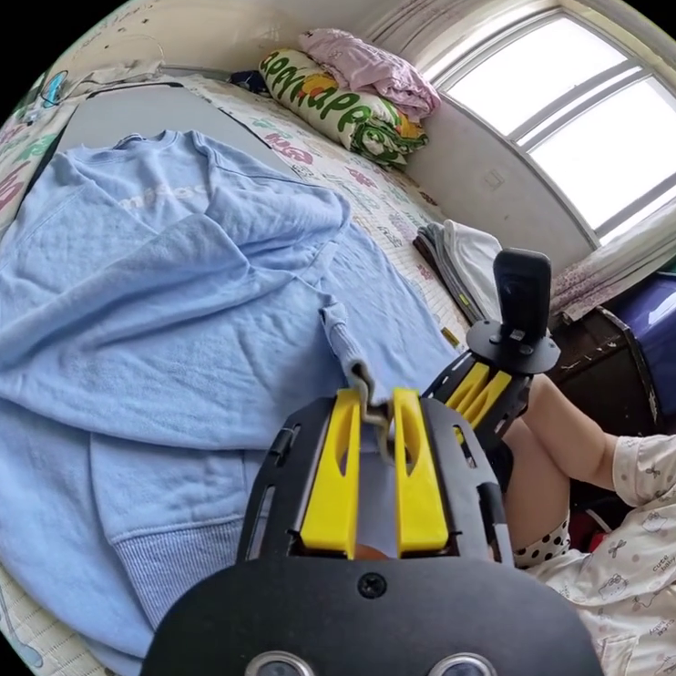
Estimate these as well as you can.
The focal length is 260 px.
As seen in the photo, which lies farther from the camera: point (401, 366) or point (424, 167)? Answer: Probably point (424, 167).
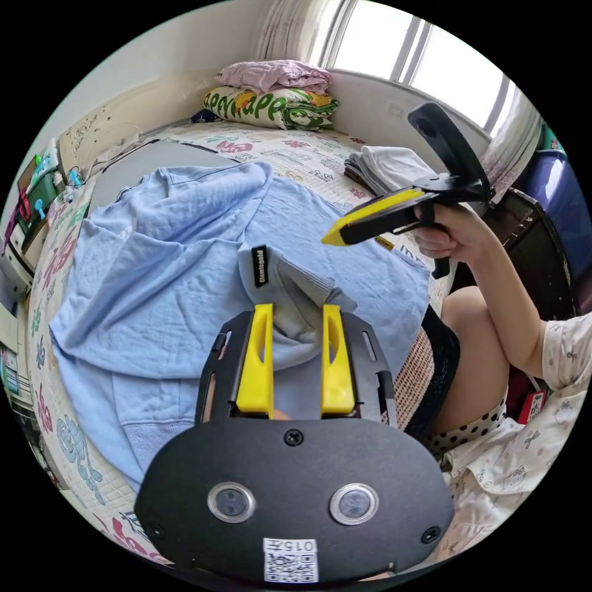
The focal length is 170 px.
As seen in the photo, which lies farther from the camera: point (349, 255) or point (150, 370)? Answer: Probably point (349, 255).
